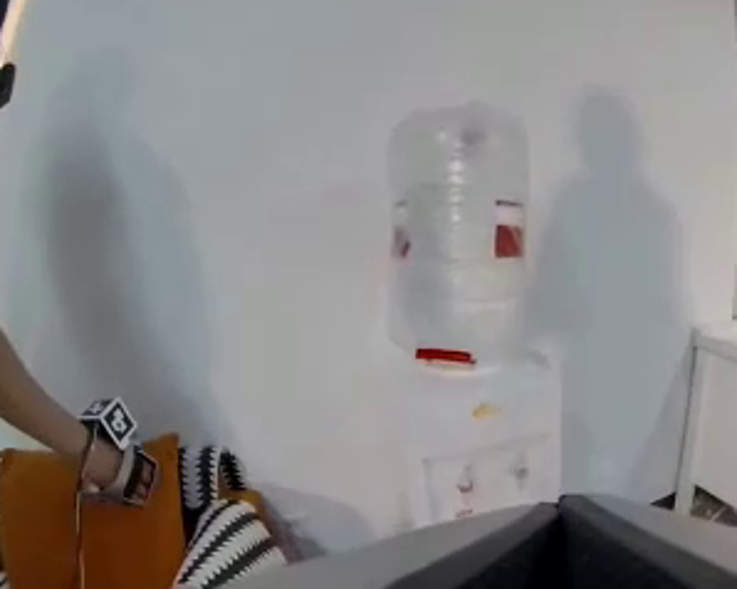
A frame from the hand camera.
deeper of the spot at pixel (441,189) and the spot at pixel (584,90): The spot at pixel (584,90)
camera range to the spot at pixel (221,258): 86.9 centimeters
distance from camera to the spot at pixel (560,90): 83.9 centimeters
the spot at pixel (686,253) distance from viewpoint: 90.4 centimeters
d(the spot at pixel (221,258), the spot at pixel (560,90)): 91.7 centimeters
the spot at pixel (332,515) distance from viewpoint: 93.9 centimeters
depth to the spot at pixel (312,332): 89.0 centimeters
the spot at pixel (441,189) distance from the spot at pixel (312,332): 45.1 centimeters
